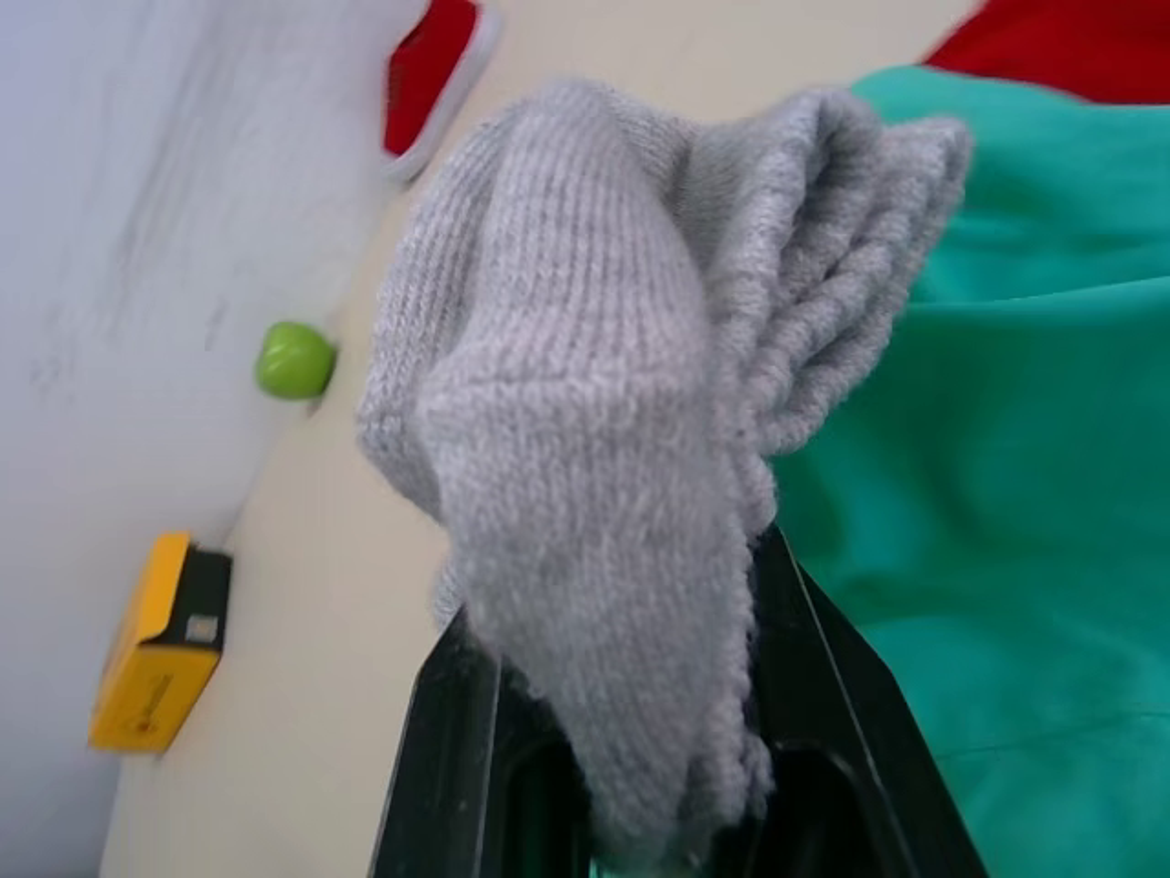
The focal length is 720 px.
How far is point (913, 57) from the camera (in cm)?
20.1
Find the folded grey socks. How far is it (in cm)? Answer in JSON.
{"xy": [606, 474], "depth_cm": 5.4}
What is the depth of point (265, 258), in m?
0.660
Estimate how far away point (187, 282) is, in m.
0.650
